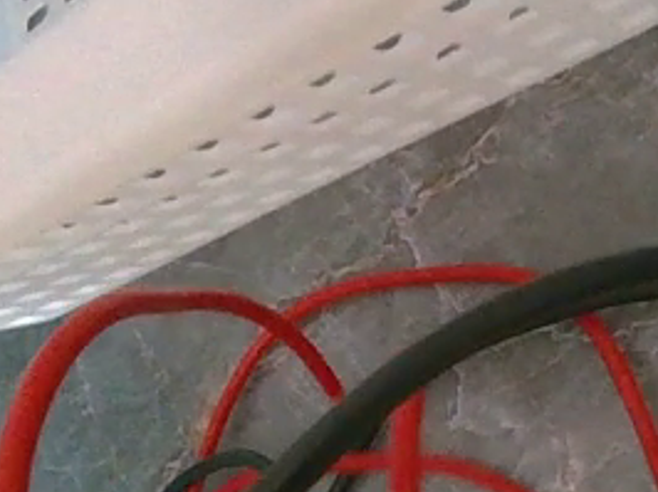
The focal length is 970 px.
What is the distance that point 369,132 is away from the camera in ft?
0.540

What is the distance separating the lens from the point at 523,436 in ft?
0.550

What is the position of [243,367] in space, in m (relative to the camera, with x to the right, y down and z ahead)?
(-0.018, 0.026, 0.207)

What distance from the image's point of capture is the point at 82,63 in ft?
0.283

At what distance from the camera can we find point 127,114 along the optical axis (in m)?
0.083

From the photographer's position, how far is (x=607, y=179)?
0.549 feet

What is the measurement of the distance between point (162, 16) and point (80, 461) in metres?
0.176

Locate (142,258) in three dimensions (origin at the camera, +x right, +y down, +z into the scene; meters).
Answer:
(-0.037, 0.003, 0.200)

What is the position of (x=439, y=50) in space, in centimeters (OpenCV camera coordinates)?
(1.5, -2.6, 13.4)

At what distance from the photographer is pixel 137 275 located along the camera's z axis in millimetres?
217

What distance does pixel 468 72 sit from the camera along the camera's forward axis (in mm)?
150

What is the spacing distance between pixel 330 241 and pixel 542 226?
4.8cm

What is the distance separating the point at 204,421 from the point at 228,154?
8.8cm

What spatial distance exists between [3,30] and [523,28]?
176mm

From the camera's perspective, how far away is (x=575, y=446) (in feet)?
0.530

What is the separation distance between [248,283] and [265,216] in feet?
0.049

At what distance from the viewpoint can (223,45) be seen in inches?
3.03

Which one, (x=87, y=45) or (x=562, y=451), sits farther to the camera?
(x=562, y=451)

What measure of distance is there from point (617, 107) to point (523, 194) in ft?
0.074

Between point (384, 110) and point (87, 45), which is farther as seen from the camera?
point (384, 110)
